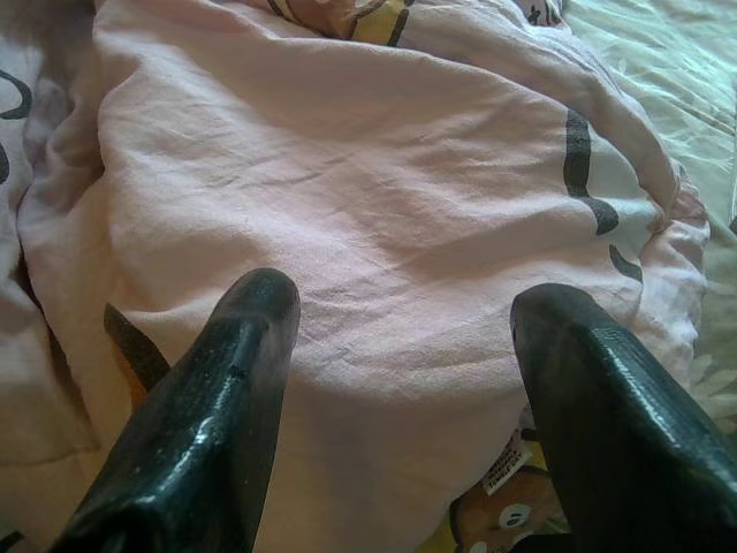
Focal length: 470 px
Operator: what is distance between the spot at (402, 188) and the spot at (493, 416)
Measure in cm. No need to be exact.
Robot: 9 cm
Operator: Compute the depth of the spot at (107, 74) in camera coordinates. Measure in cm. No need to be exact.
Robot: 19 cm
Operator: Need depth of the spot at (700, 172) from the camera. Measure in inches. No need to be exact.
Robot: 11 in
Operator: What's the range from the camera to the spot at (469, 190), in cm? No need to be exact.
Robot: 17 cm
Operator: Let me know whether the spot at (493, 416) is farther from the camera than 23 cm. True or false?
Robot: false
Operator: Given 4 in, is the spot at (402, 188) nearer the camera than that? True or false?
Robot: false
